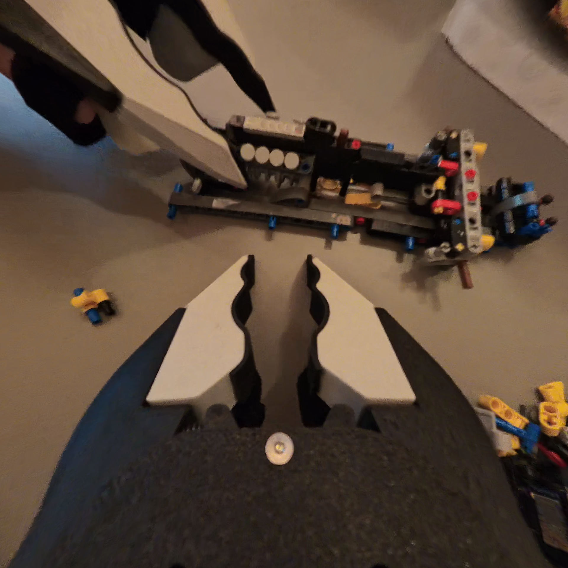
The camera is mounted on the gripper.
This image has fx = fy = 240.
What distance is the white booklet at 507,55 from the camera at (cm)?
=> About 17.8 cm
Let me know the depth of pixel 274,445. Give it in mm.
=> About 52 mm
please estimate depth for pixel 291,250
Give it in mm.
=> About 157 mm
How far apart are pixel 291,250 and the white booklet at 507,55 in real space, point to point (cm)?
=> About 22.0 cm
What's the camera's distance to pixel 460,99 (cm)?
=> About 18.9 cm
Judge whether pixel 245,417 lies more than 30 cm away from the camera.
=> No
